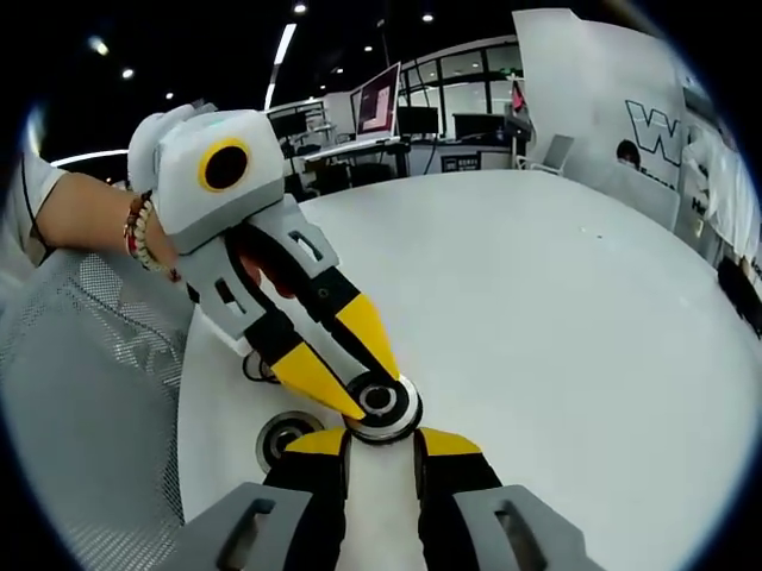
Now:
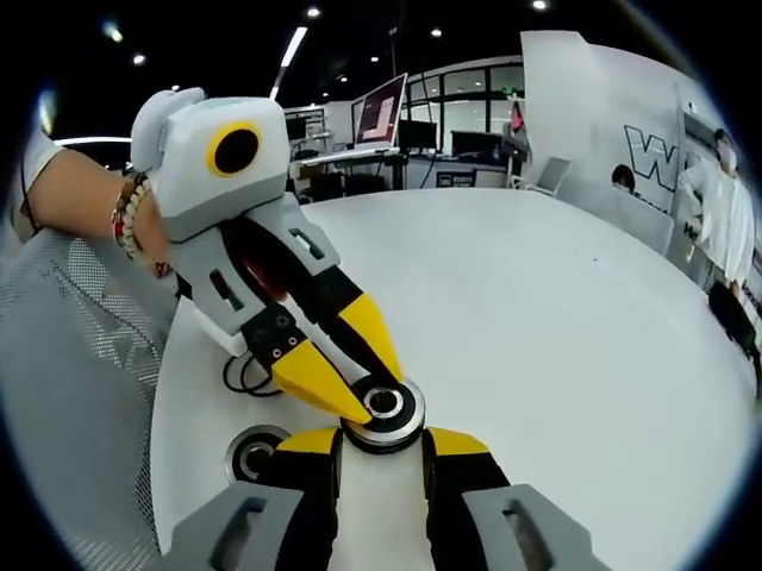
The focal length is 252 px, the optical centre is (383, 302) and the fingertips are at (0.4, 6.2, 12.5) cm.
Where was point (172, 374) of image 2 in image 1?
[194, 372]
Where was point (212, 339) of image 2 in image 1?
[222, 341]
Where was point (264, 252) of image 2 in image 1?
[268, 255]
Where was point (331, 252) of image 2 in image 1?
[329, 253]
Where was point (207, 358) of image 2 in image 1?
[226, 354]
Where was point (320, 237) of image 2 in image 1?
[319, 238]
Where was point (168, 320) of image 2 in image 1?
[186, 321]
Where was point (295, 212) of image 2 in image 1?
[295, 213]
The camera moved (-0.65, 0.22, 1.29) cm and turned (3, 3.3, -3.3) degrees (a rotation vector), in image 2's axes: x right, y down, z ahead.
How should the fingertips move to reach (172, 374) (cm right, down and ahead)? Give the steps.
In image 1: (194, 372)
Lens distortion: too large to triangulate
Depth: about 14.2 cm
Right of the camera: about -16.8 cm
Down from the camera: about 5.7 cm
From the fingertips = (right, down, depth) - fingertips = (-16.8, 5.7, 14.2) - (0.4, 6.2, 12.5) = (-17.2, -0.5, 1.7) cm
If I closed now, would that point be between the fingertips? no
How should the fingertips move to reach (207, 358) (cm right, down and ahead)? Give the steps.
In image 1: (226, 354)
Lens distortion: too large to triangulate
Depth: about 16.0 cm
Right of the camera: about -13.8 cm
Down from the camera: about 4.4 cm
From the fingertips = (right, down, depth) - fingertips = (-13.8, 4.4, 16.0) - (0.4, 6.2, 12.5) = (-14.2, -1.8, 3.5) cm
If I closed now, would that point be between the fingertips? no
